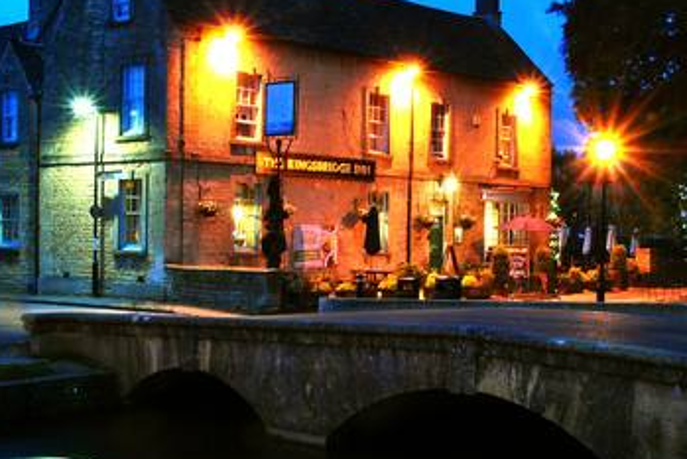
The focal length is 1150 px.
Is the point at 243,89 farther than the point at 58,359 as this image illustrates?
Yes

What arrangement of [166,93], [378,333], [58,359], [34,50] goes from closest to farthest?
[378,333] < [58,359] < [166,93] < [34,50]

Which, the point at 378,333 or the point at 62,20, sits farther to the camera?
the point at 62,20

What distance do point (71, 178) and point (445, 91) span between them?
40.3ft

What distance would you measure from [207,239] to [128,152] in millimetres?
3241

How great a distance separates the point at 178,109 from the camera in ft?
100

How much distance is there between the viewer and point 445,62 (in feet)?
125

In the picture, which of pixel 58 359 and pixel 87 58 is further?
pixel 87 58

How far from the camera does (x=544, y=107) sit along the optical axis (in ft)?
136

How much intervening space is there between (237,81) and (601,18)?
10.8 metres

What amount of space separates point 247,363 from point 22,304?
49.5ft

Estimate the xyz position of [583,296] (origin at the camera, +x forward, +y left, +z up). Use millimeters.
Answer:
(31488, -6649, -1850)

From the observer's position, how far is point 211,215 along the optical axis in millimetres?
31256

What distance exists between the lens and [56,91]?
34.8 m

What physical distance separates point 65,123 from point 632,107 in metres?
17.0

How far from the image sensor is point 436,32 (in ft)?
131

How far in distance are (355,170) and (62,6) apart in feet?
32.3

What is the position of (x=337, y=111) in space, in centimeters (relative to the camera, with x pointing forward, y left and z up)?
(3465, 16, 353)

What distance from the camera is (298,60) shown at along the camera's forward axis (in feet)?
110

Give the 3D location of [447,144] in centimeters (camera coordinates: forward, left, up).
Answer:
(3773, -343, 278)

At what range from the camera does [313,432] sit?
1661 centimetres

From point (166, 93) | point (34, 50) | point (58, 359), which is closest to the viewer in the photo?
point (58, 359)

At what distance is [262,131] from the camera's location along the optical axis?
104ft
